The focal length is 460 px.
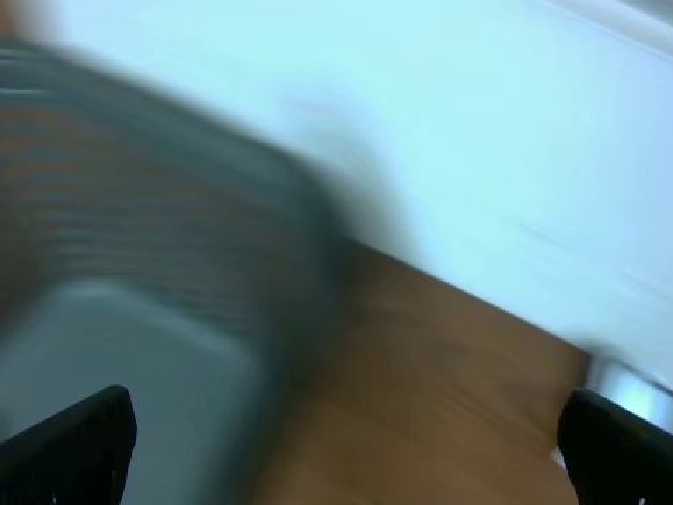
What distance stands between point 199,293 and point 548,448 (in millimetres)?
421

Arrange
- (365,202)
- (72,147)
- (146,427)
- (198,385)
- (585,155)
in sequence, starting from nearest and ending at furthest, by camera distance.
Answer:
(72,147), (585,155), (146,427), (198,385), (365,202)

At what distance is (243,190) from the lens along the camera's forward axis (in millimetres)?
332

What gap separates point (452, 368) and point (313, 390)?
16.9cm

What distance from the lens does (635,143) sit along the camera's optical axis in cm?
36.5

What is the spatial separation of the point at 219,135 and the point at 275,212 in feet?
0.22

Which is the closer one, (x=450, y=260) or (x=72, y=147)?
(x=72, y=147)

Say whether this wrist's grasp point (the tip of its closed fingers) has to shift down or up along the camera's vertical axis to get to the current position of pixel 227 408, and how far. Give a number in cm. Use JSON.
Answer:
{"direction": "down", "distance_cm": 12.1}

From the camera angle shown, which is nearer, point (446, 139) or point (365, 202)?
point (446, 139)

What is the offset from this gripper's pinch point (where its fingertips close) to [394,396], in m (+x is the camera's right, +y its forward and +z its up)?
(0.064, 0.409, -0.126)

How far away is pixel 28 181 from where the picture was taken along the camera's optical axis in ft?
1.17

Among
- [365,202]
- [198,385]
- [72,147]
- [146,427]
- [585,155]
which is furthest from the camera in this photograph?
[365,202]

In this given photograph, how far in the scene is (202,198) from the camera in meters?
0.35

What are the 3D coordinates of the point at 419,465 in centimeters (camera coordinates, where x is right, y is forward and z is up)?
(8.7, 47.1, -22.2)

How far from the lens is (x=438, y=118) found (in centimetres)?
42.2

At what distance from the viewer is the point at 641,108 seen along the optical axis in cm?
34.5

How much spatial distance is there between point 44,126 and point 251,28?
0.21 m

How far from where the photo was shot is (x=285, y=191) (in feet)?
1.06

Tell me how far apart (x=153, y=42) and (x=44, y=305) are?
11.65 inches

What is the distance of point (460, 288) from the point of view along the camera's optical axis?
600mm

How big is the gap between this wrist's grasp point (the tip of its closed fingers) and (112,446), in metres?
0.05

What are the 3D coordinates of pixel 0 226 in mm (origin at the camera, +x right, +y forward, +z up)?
(-267, 363, 21)

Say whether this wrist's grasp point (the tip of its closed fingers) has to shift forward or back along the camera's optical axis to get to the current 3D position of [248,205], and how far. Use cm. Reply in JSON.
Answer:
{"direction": "forward", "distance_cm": 24.4}

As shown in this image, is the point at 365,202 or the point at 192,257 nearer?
the point at 192,257

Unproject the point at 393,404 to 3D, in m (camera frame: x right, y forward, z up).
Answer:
(0.062, 0.500, -0.168)

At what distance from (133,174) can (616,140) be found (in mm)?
390

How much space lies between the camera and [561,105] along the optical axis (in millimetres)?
368
